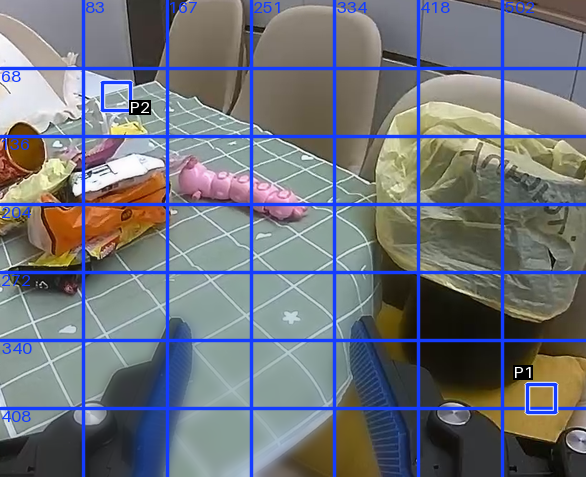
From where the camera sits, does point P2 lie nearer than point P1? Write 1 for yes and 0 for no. 0
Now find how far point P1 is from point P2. 864 mm.
